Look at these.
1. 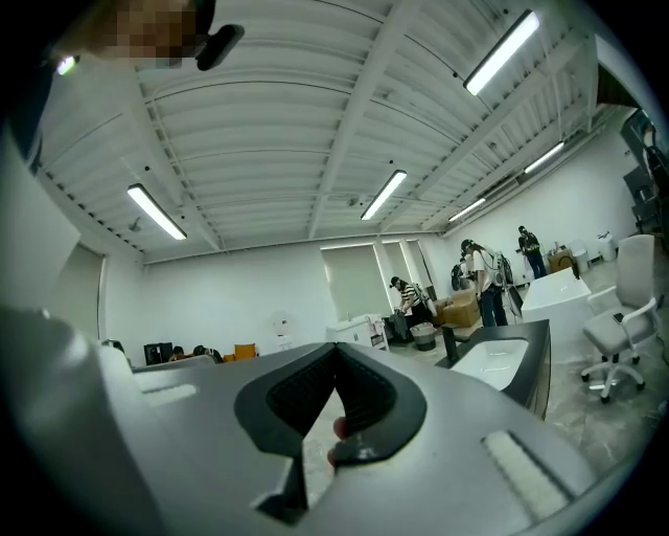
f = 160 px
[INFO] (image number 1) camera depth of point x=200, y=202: 1.61 m
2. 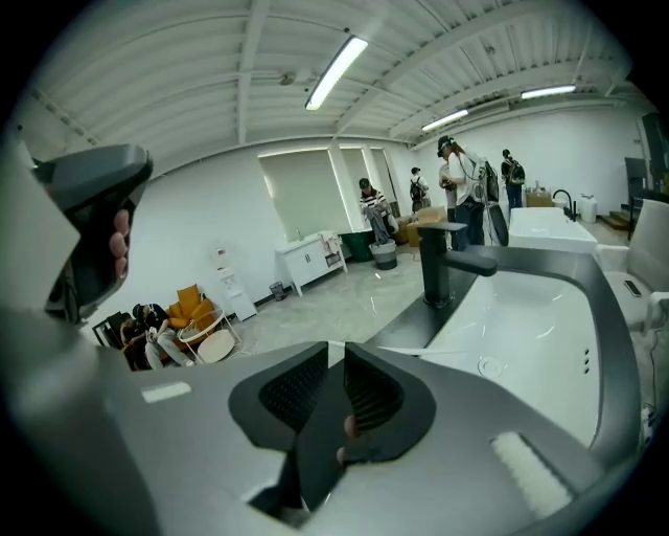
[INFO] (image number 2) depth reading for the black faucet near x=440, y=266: 0.27 m
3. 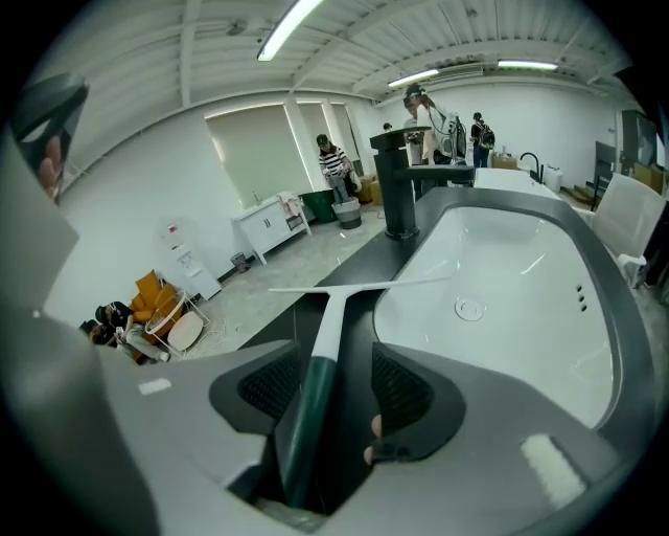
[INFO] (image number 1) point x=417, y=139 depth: 1.59 m
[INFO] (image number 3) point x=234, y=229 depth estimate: 2.19 m
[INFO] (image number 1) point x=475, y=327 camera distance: 2.25 m
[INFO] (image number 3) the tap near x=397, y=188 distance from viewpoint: 0.23 m
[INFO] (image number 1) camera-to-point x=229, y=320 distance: 2.48 m
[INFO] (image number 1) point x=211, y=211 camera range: 1.91 m
